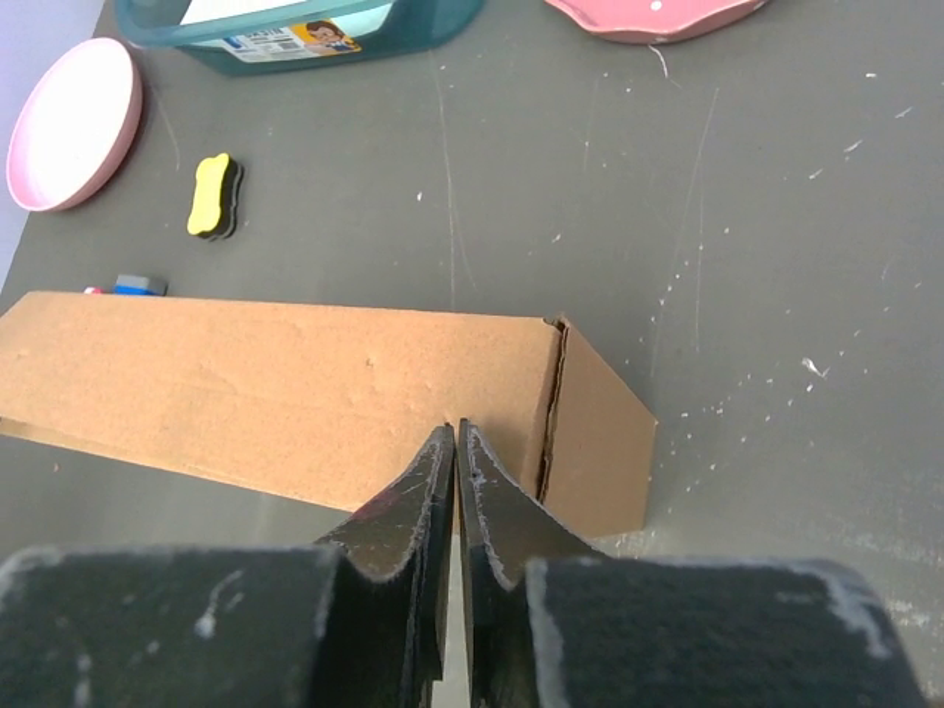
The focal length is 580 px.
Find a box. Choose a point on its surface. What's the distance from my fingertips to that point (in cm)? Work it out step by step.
Where the fingertips would meet: at (457, 437), depth ≈ 14.9 cm
Box: at (300, 401), depth ≈ 17.8 cm
Forward = object depth - fingertip depth = 17.8 - 14.9 = 2.9 cm
Right of the fingertips ≈ -4.9 cm
Down from the fingertips ≈ -0.7 cm
Total distance = √(forward² + right² + down²) = √(2.9² + (-4.9)² + (-0.7)²) = 5.7 cm
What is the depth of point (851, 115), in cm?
30.7
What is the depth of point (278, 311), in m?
0.20
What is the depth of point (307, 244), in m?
0.45
